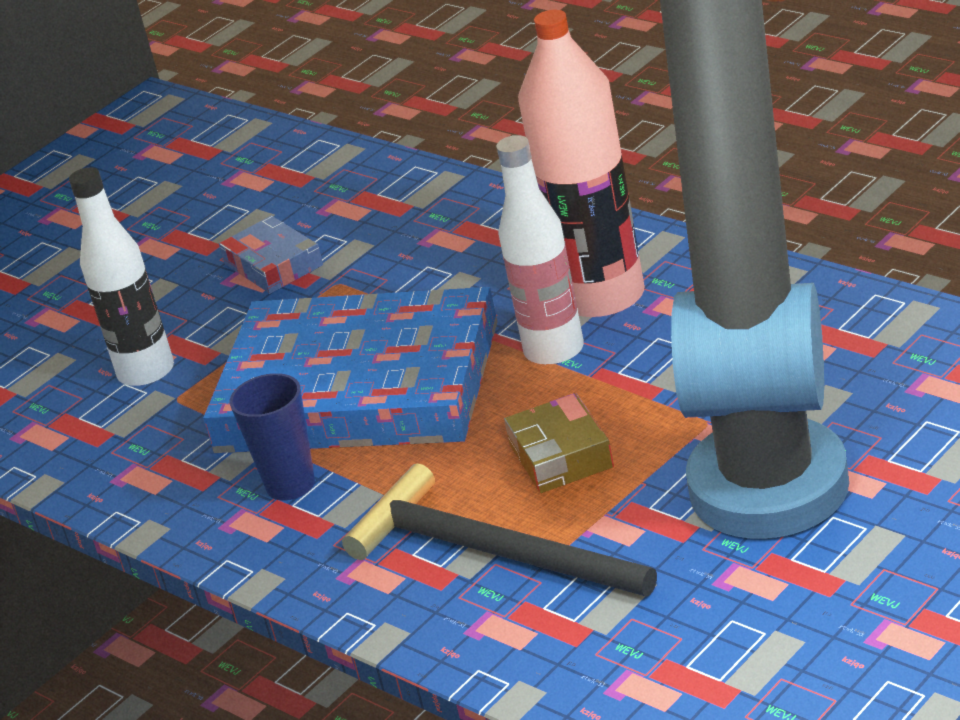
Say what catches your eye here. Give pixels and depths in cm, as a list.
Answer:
- bottle (581, 168): 235.0 cm

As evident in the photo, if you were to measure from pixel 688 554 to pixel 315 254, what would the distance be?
663mm

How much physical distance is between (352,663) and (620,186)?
1.865 ft

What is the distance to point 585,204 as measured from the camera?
7.783 feet

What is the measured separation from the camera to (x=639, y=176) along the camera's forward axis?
12.989ft

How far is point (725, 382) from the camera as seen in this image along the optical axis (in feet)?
6.712

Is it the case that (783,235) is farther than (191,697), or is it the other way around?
(191,697)

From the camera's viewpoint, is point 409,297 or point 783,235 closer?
point 783,235

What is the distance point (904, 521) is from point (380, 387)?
0.523m

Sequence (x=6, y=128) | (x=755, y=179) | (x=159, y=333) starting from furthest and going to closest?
(x=6, y=128)
(x=159, y=333)
(x=755, y=179)

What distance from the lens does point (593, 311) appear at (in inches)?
96.19

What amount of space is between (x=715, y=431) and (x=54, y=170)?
109.3 centimetres

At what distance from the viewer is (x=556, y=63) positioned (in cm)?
231.0

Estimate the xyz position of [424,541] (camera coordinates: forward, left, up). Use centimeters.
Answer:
(220.3, 5.0, -16.2)

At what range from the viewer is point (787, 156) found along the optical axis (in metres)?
3.926

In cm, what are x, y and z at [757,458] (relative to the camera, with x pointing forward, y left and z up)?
(210.1, -23.6, -8.4)

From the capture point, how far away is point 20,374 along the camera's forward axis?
8.379 feet

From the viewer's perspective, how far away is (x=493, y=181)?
106.29 inches
